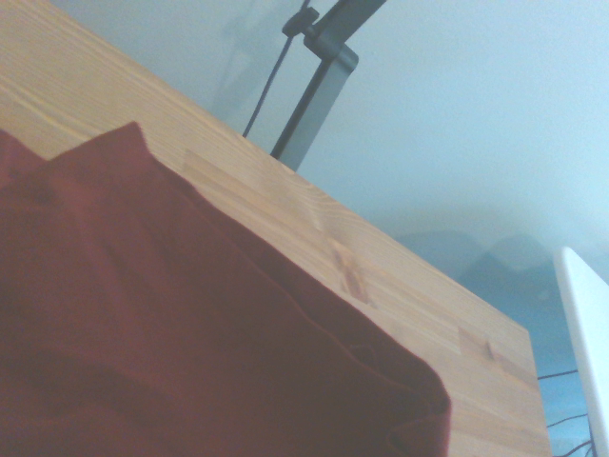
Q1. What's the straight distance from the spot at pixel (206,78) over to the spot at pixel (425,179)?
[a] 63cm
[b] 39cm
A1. b

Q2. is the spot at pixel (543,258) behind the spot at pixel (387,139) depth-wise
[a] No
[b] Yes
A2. b

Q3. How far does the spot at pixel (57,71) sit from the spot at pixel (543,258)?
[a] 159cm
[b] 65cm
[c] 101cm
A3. c

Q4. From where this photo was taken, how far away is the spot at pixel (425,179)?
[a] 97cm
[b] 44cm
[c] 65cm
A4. a

